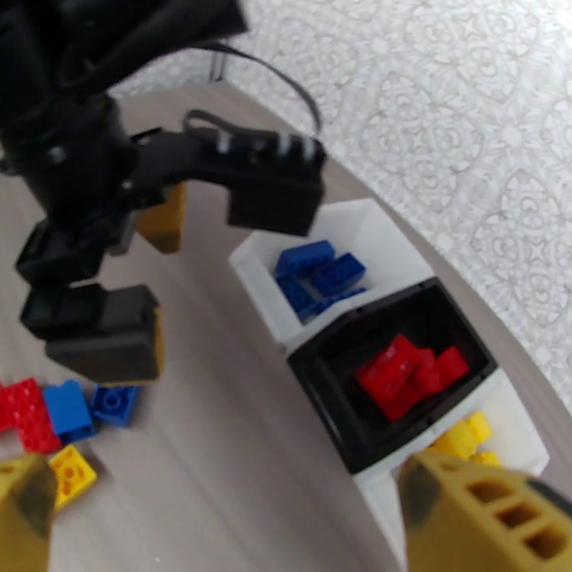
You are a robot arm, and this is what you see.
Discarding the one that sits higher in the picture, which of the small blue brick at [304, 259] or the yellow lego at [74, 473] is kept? The yellow lego
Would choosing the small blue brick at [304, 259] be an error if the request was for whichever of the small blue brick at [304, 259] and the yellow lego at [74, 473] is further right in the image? No
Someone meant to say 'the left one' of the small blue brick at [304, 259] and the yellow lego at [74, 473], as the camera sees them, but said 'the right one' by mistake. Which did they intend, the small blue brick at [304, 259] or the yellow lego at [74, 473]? The yellow lego
